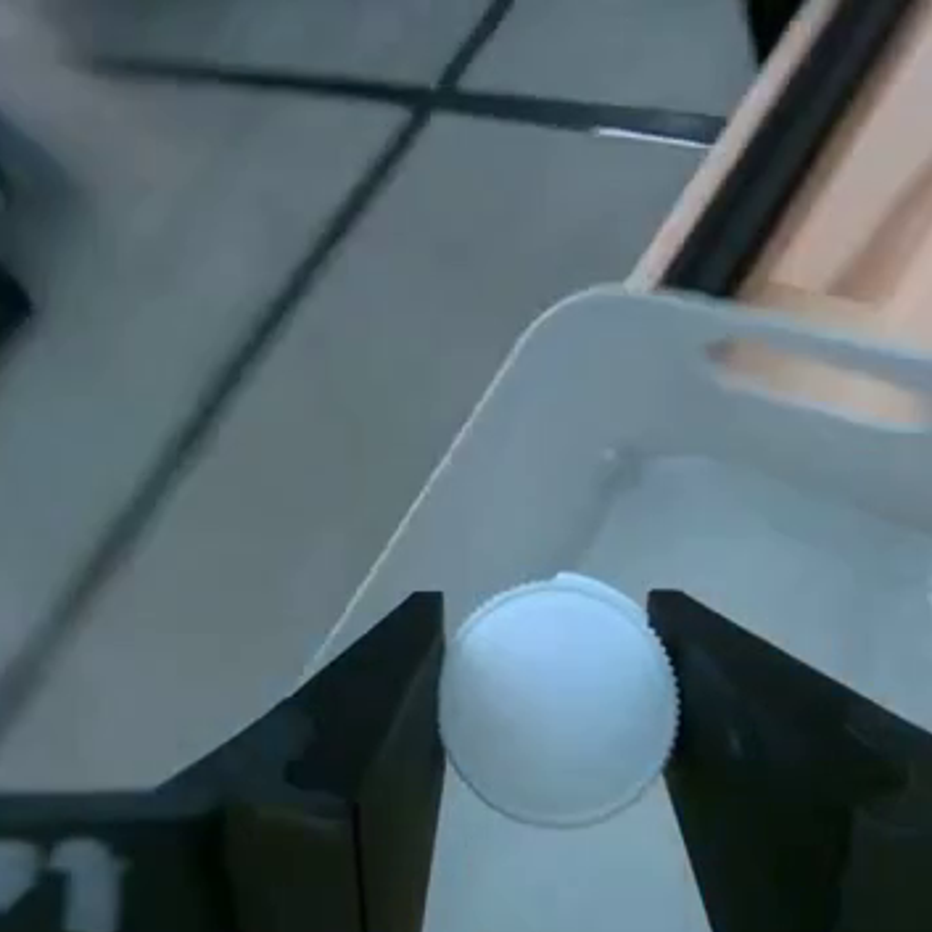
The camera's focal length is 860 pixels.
The gap from the gripper tips to the white-capped pill bottle is around 22 mm.
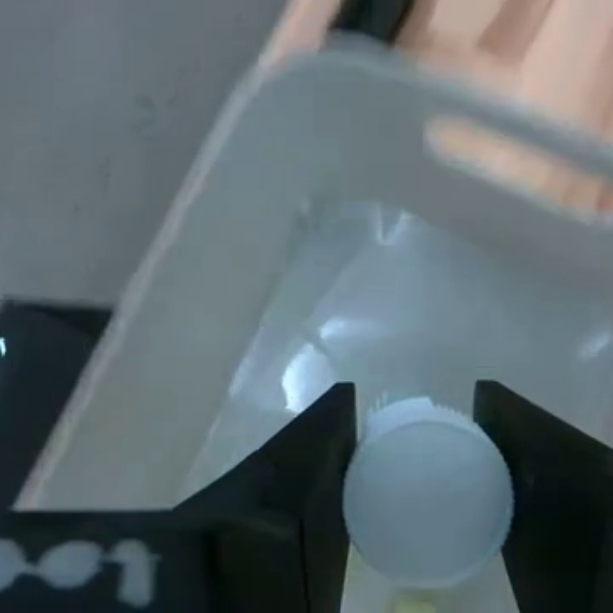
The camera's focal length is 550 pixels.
The gap from the gripper tips to the white cap is around 29 mm.
